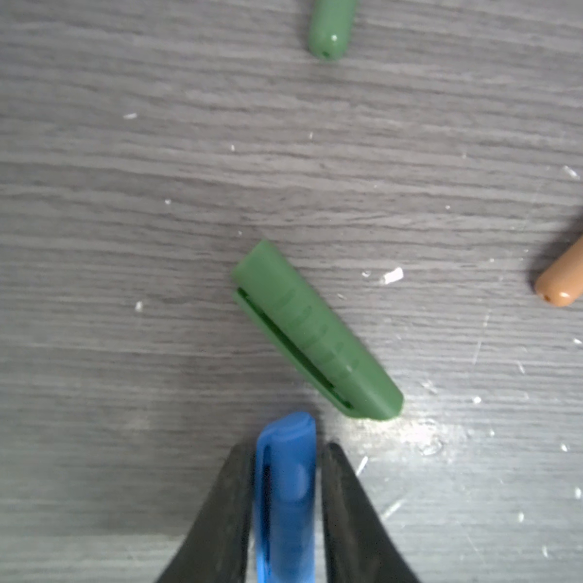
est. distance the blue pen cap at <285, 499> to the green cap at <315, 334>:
38mm
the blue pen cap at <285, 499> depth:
79mm
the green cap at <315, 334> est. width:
17mm
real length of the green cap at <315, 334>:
56mm
